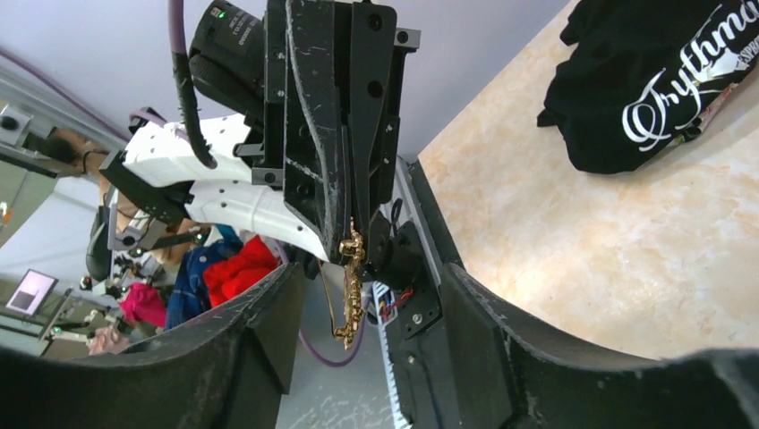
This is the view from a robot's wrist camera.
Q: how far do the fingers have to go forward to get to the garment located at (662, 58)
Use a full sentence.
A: Measured along the approach axis, the fingertips are short of the garment located at (662, 58) by 27.0 cm.
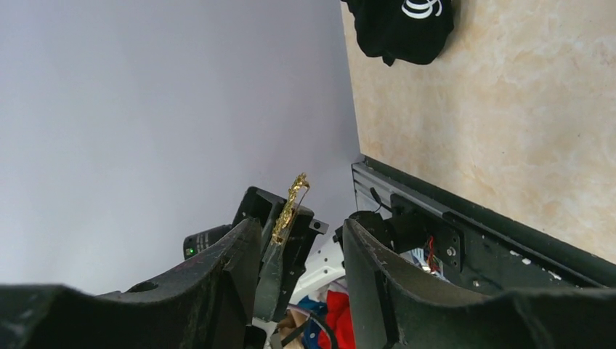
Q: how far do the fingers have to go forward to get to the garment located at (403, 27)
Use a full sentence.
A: Measured along the approach axis, the fingertips are short of the garment located at (403, 27) by 29.4 cm.
